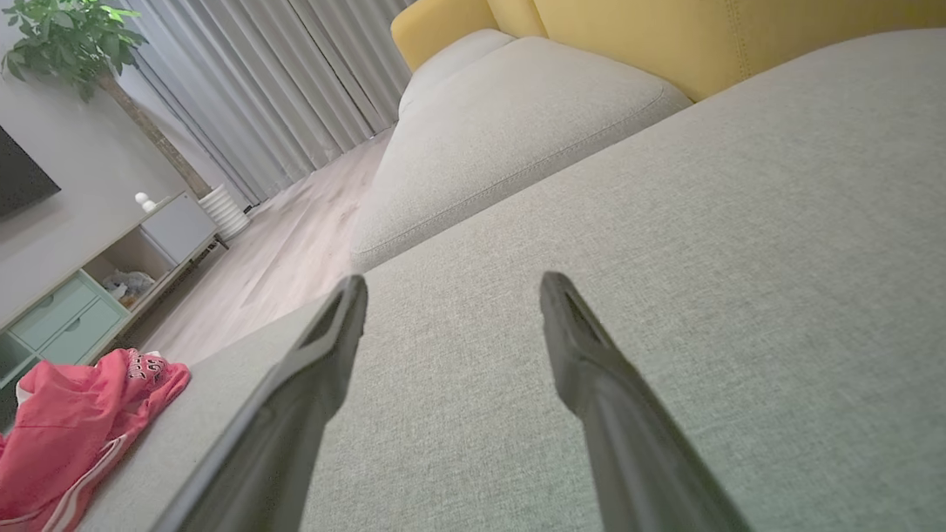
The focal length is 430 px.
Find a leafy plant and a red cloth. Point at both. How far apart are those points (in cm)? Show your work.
Leafy plant: at (77, 43), depth ≈ 255.5 cm
Red cloth: at (88, 407), depth ≈ 40.4 cm
Offset across the image ≈ 241.5 cm
Depth offset = 255.5 − 40.4 = 215.1 cm
Distance = √(offset across the image² + depth offset²) = √(241.5² + 215.1²) = 323.4 cm
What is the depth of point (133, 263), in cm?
254.1
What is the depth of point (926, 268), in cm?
17.2
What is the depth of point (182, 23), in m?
3.286
